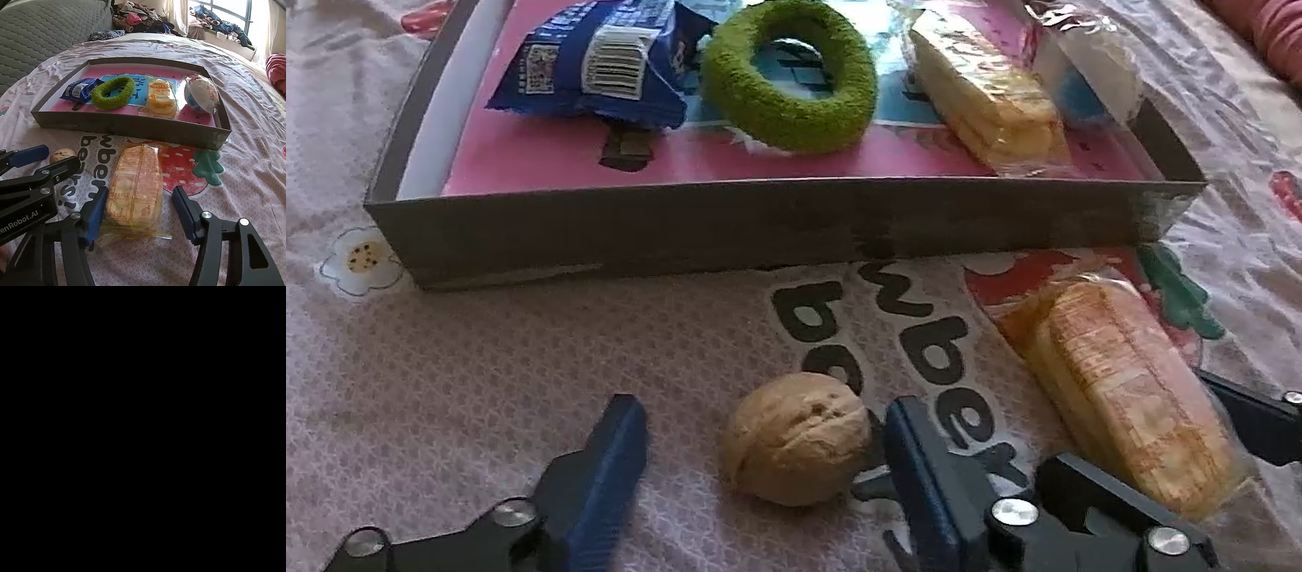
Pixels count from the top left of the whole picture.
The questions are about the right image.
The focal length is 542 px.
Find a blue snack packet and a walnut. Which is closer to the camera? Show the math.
Blue snack packet: pixel (602, 61), depth: about 16.4 cm
Walnut: pixel (794, 437), depth: about 11.0 cm
Depths: 11.0 < 16.4
Answer: walnut
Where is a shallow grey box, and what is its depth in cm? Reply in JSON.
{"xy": [779, 217], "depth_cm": 14.3}
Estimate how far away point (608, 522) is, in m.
0.087
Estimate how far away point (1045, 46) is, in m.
0.200
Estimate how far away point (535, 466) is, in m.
0.112
